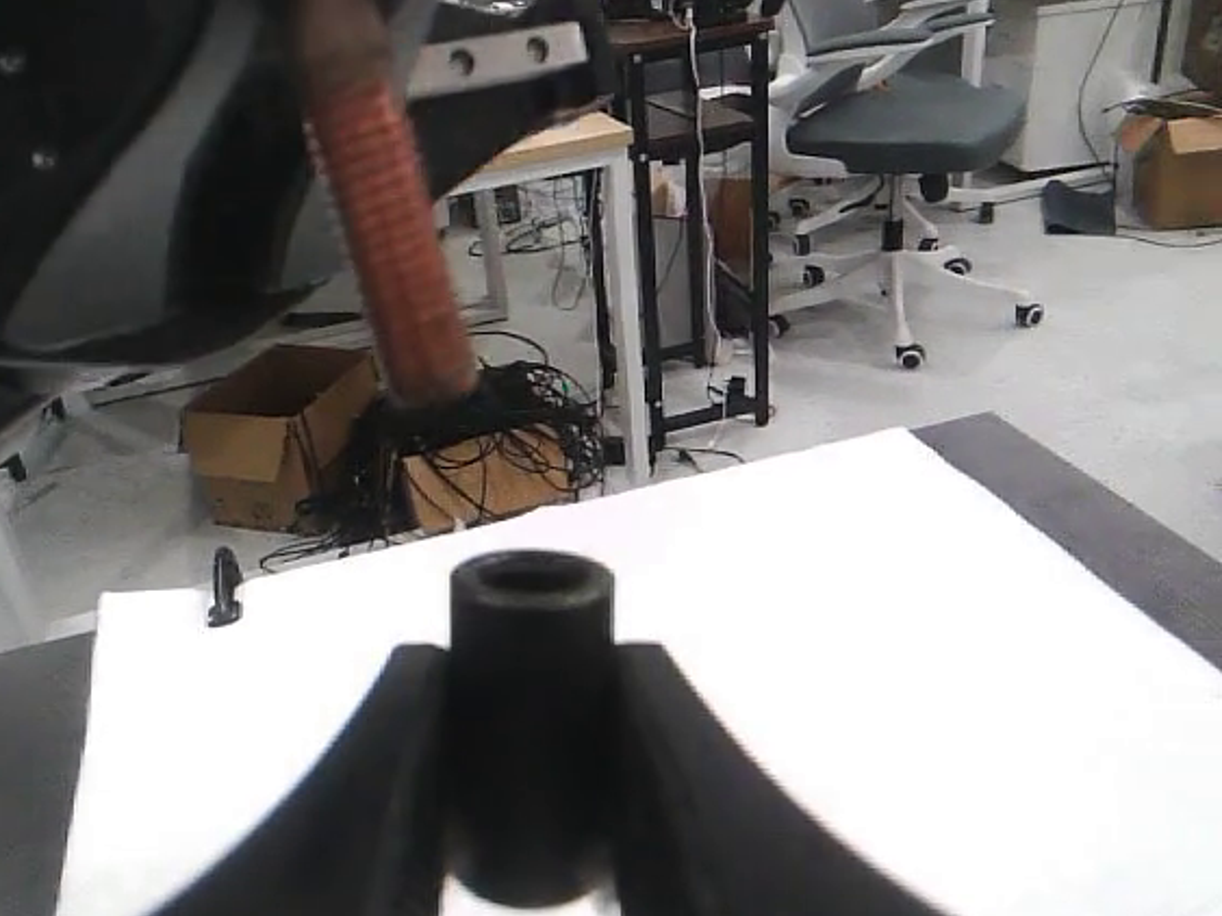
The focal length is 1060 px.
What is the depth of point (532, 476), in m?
1.938
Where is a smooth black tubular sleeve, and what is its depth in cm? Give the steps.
Position in the image: (528, 611)
Opposite edges: (529, 550), (529, 908)
Size in pixels = 908 - 550 = 358 px
True size ~ 3.6 cm
Distance from the camera = focal length * true size / size in pixels = 1060 * 3.6 / 358 = 10.7 cm
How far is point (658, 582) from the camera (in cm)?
69.0
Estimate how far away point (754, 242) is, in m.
2.280
